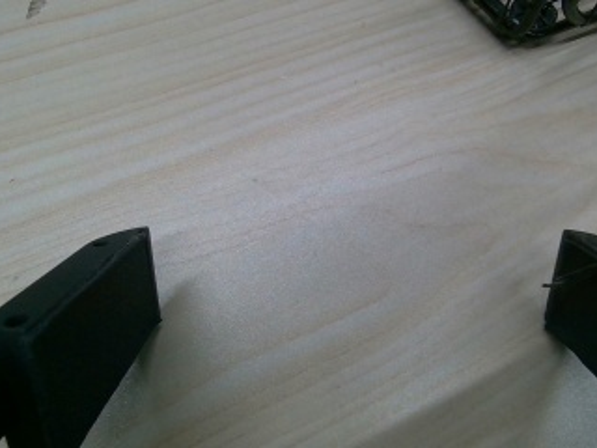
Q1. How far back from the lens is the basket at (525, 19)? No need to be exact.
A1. Around 13 centimetres.

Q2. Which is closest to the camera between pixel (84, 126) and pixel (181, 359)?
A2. Should be pixel (181, 359).

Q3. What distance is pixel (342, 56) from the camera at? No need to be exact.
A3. It's about 14 centimetres away.

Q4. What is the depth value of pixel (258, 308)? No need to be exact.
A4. About 10 centimetres.

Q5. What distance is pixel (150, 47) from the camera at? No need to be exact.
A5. Approximately 14 centimetres.

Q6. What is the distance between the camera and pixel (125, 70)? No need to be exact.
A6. That's 14 centimetres.

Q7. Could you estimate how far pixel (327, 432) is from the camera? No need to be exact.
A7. Roughly 9 centimetres.

